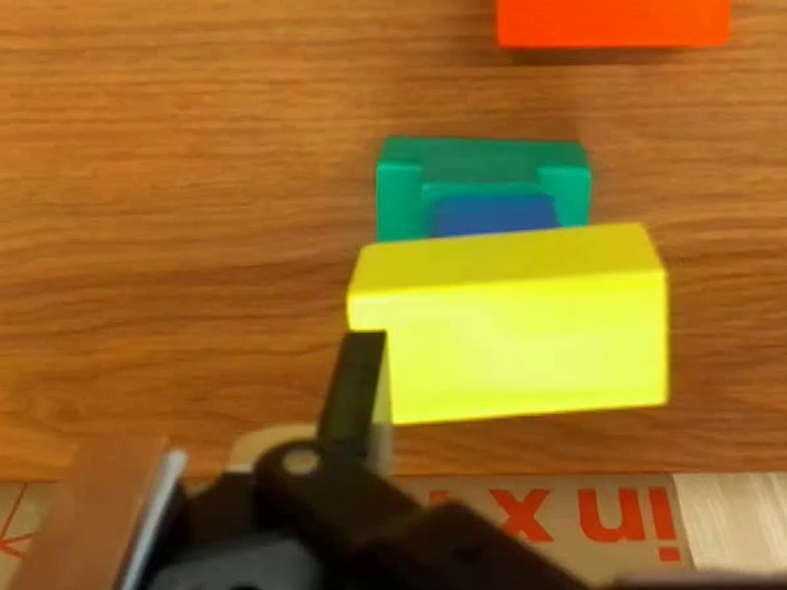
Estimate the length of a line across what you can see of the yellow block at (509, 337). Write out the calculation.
Real size ≈ 3.7 cm
Opposite edges: (501, 233), (516, 417)
Size in pixels = sqrt((516 - 501)^2 + (417 - 233)^2) = 185 px
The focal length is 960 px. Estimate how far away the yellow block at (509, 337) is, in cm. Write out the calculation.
Depth = focal length * real size / size in pixels = 960 * 3.7 / 185 = 19.2 cm
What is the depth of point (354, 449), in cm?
12.2
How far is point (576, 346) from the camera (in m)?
0.183
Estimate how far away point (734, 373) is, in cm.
31.9
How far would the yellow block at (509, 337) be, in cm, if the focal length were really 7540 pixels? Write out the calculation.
Depth = focal length * real size / size in pixels = 7540 * 3.7 / 185 = 150.8 cm
